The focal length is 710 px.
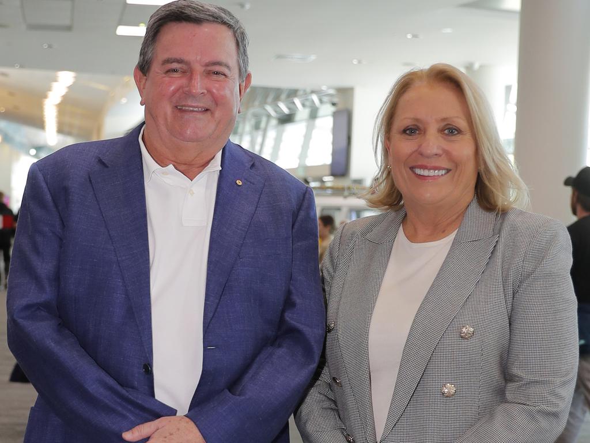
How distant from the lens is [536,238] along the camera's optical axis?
5.99ft

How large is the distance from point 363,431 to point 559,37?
19.6ft

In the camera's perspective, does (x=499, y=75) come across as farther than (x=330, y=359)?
Yes

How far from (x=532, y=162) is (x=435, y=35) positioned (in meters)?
4.73

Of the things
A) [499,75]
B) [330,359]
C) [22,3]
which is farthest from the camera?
[499,75]

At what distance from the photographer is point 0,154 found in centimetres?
4444

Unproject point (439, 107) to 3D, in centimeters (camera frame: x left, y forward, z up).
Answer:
(-39, 194, 31)

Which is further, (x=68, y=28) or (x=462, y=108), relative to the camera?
(x=68, y=28)

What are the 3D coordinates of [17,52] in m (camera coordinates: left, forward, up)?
(5.13, 13.12, 3.11)

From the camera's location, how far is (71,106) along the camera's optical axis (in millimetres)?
27906

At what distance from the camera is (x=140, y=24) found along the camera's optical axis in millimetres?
10703

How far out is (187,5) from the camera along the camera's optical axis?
1.90 metres

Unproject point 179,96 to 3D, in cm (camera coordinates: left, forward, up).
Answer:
(30, 187, 33)

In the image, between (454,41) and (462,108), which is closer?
(462,108)

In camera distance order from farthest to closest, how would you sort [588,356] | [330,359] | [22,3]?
[22,3], [588,356], [330,359]

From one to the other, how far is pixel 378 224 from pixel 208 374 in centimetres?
74

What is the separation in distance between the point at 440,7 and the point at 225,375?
8.71m

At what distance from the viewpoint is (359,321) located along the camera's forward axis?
1.96 m

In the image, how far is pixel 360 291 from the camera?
2.02 m

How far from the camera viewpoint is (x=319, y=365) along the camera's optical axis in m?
2.12

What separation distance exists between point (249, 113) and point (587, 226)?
20.4m

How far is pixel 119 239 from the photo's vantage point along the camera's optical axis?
1.82 m

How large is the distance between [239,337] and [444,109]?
0.82 metres
